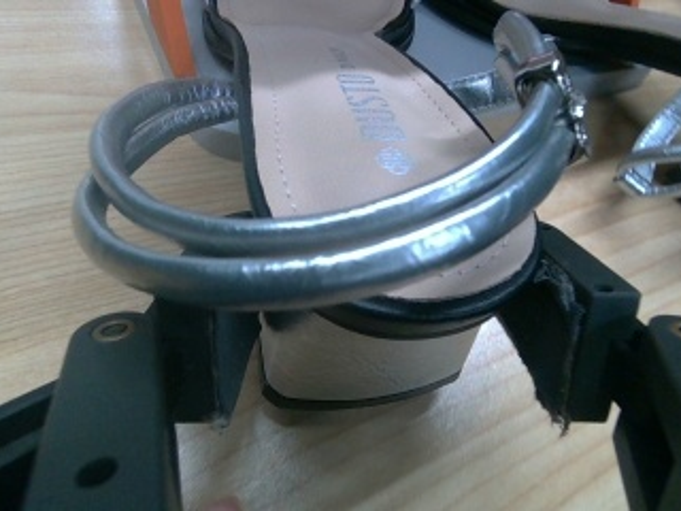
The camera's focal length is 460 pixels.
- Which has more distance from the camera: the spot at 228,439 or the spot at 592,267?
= spot at 228,439
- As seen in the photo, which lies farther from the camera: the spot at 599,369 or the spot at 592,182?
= spot at 592,182
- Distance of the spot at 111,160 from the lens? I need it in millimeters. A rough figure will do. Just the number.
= 85
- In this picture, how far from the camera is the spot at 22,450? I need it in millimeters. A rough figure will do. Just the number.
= 62
